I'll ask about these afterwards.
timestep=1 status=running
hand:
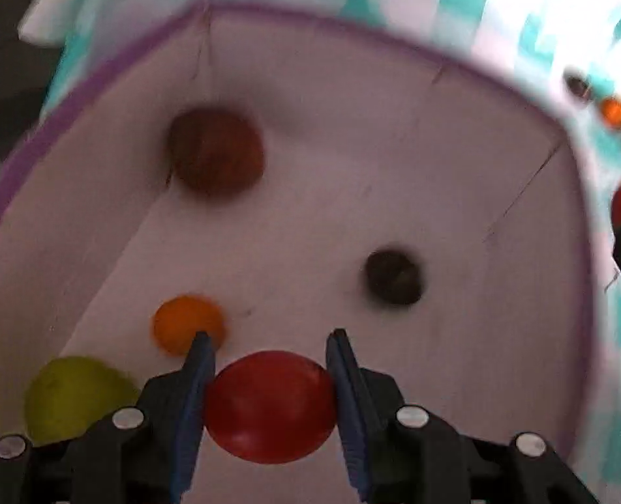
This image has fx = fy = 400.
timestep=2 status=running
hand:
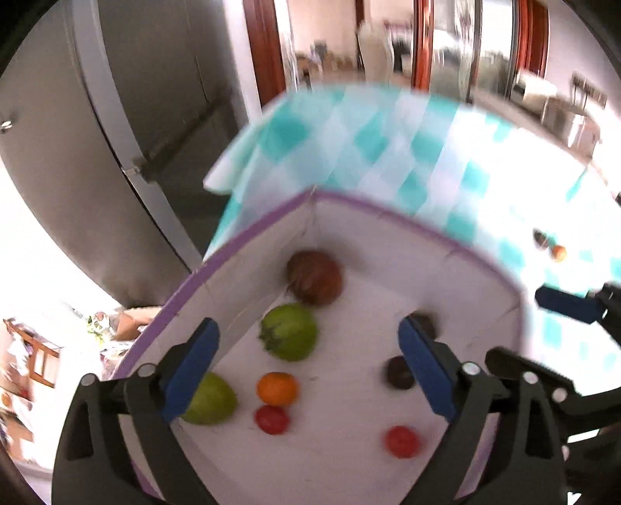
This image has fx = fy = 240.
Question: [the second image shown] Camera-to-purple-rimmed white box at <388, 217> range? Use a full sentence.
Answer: The purple-rimmed white box at <388, 217> appears at a camera distance of 21.9 cm.

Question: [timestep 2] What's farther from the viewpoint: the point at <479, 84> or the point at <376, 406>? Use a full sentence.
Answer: Between the point at <479, 84> and the point at <376, 406>, the more distant from the lens is the point at <479, 84>.

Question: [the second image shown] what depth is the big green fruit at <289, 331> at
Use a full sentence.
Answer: Seen from the camera, the big green fruit at <289, 331> lies at a depth of 20.9 cm.

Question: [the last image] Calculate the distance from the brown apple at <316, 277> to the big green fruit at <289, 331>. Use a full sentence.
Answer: Measured in 3D, the distance from the brown apple at <316, 277> to the big green fruit at <289, 331> is 6.3 cm.

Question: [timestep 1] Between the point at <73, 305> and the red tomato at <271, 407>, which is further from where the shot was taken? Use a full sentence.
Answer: For the red tomato at <271, 407> versus the point at <73, 305>, the deeper object is the point at <73, 305>.

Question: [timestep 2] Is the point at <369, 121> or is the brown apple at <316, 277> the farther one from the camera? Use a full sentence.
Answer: Of the point at <369, 121> and the brown apple at <316, 277>, the one sitting further away is the point at <369, 121>.

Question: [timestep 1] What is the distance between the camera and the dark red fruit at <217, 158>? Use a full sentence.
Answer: Along the camera's viewing axis, the dark red fruit at <217, 158> is 23.3 cm out.

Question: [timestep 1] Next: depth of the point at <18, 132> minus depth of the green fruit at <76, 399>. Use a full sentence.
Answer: Along the optical axis, the point at <18, 132> is offset behind the green fruit at <76, 399> by 26.0 cm.

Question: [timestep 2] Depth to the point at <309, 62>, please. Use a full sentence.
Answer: The point at <309, 62> has a depth from the camera of 315.2 cm.

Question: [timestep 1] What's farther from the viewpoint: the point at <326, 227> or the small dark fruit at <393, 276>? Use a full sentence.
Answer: Out of the point at <326, 227> and the small dark fruit at <393, 276>, the one further from the camera is the point at <326, 227>.

